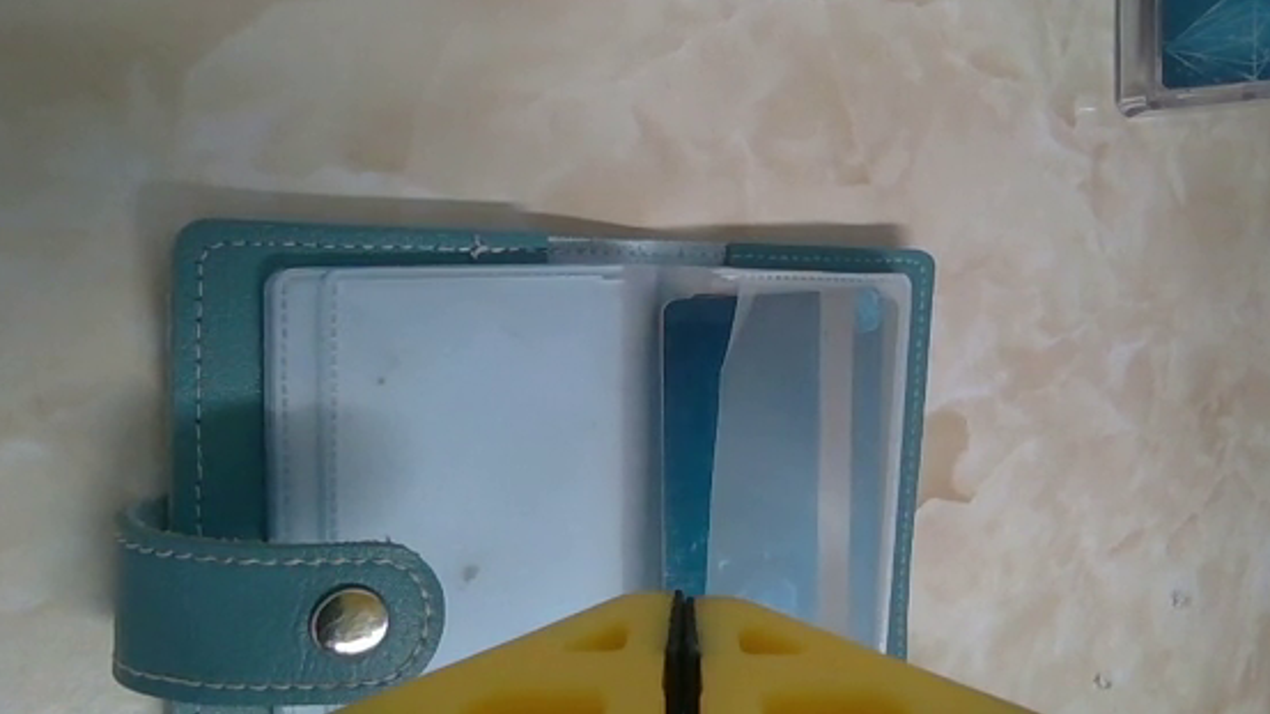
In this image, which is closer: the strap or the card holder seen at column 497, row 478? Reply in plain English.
The nearer to the camera, of the strap and the card holder seen at column 497, row 478, is the strap.

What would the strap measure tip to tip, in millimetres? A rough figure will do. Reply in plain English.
Based on the photo, the length of the strap is estimated at 41 millimeters.

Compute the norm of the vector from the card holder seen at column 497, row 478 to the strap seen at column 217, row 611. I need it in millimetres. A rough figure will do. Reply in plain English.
As the crow flies, the card holder seen at column 497, row 478 to the strap seen at column 217, row 611 is 48 millimeters.

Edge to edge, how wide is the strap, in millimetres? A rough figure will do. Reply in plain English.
The span of the strap from edge to edge is 21 millimeters.

